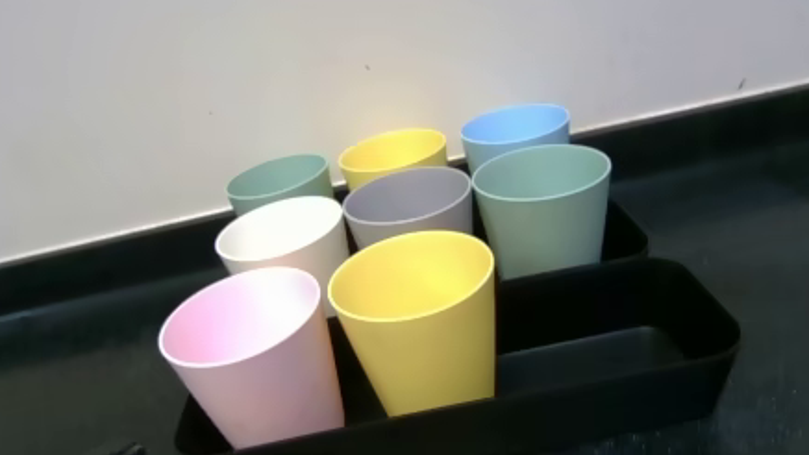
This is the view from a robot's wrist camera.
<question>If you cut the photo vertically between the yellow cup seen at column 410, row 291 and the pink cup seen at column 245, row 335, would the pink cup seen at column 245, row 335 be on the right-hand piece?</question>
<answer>No</answer>
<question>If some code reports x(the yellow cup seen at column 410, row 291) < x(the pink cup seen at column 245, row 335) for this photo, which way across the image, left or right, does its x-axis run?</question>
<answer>Left</answer>
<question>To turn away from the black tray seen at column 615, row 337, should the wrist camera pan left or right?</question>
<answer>Left</answer>
